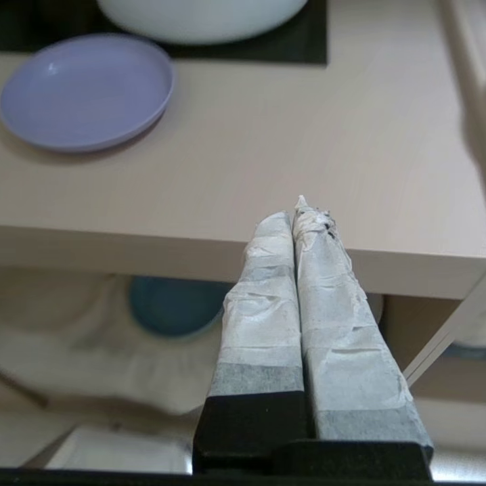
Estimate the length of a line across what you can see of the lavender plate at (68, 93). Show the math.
Real size ≈ 18.7 cm
Edge pixels: (1, 93), (170, 93)
Size in the image = 170 - 1 = 169 px
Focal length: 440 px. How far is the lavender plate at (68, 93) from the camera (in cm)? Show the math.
Depth = focal length × real size / size in the image = 440 × 18.7 / 169 = 48.7 cm
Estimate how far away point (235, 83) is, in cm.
50.4
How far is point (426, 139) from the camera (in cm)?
45.2
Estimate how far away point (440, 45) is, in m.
0.536
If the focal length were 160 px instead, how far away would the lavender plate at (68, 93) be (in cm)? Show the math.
Depth = focal length × real size / size in the image = 160 × 18.7 / 169 = 17.7 cm
